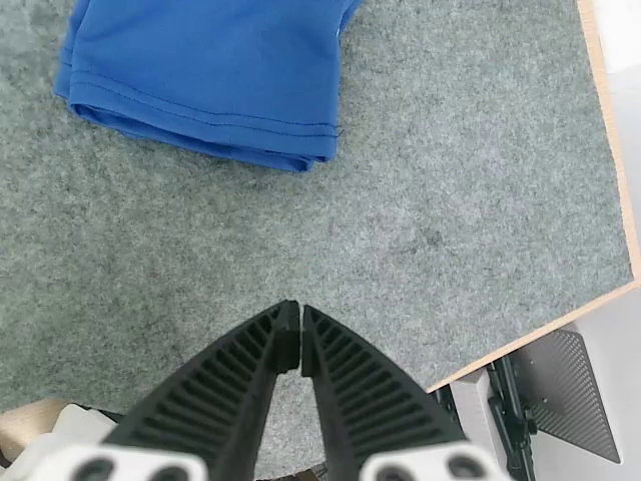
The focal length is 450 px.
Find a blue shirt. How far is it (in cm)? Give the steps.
Position in the image: (210, 69)
Endpoints: (65, 40), (337, 87)
Apparent span = √((337 - 65)² + (87 - 40)²) = 276 px
True span ≈ 14.1 cm
Distance from the camera = focal length · true span / apparent span = 450 · 14.1 / 276 = 23.0 cm
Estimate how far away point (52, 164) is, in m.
0.241
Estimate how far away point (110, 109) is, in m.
0.224
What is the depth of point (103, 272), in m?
0.249
